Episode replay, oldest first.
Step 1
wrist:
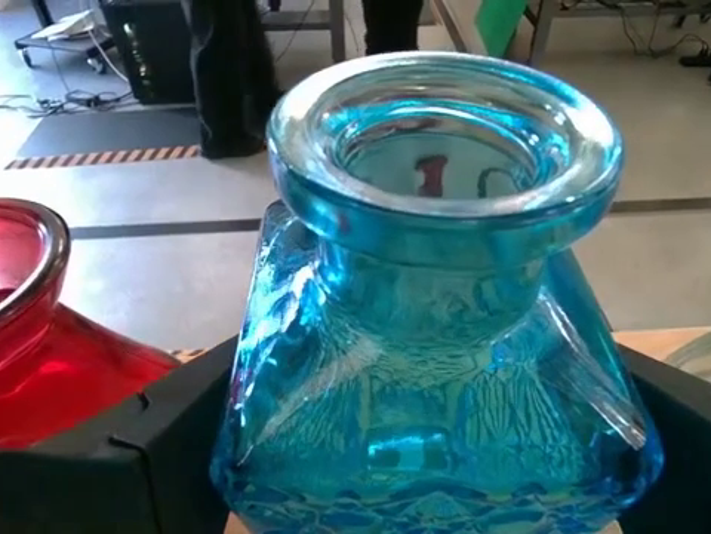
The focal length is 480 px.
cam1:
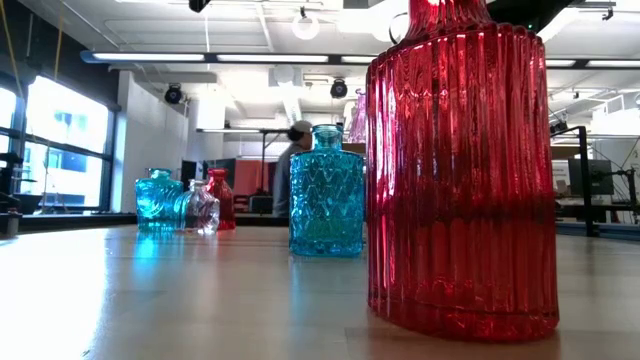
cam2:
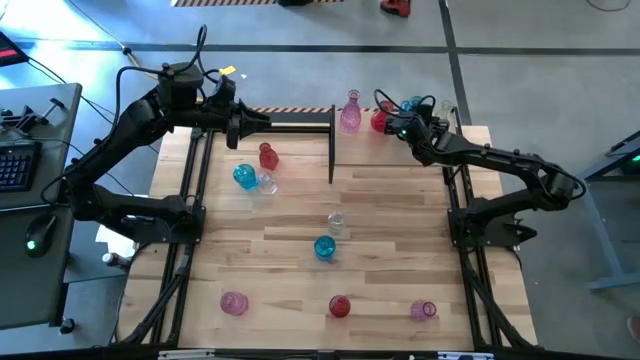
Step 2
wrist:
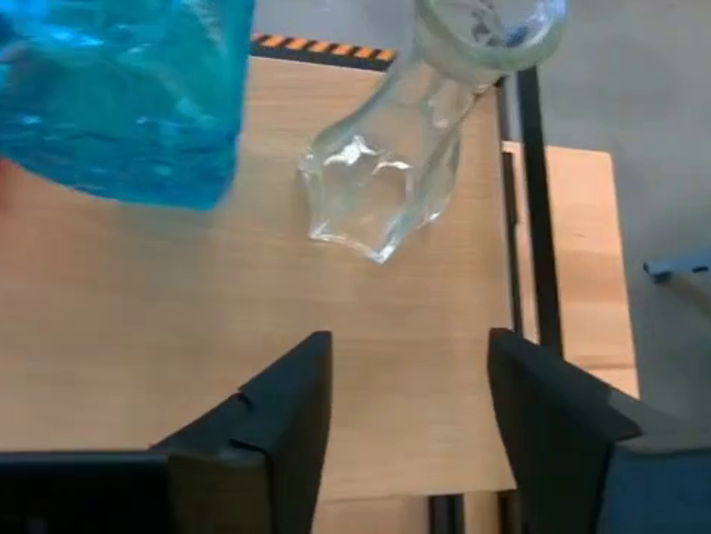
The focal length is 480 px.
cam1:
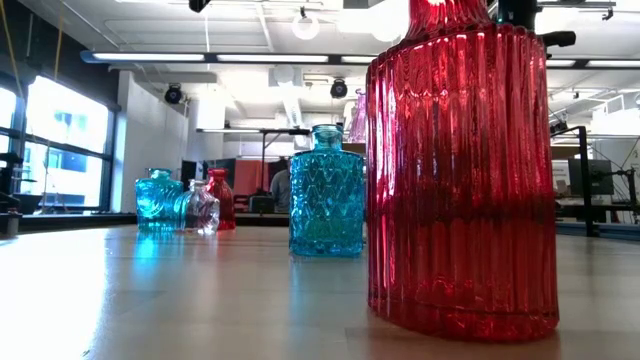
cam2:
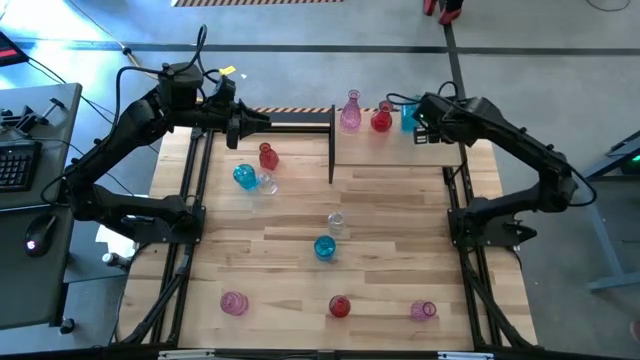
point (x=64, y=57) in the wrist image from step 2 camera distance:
0.110 metres
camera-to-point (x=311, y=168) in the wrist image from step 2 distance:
0.219 metres
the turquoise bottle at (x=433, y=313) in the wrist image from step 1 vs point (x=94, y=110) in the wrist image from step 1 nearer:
The turquoise bottle at (x=433, y=313) in the wrist image from step 1
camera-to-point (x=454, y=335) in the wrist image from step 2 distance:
0.218 metres
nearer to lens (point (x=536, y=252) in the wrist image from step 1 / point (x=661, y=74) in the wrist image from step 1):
Point (x=536, y=252) in the wrist image from step 1
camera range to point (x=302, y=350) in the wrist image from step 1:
0.075 metres
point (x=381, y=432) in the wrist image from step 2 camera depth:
0.204 metres
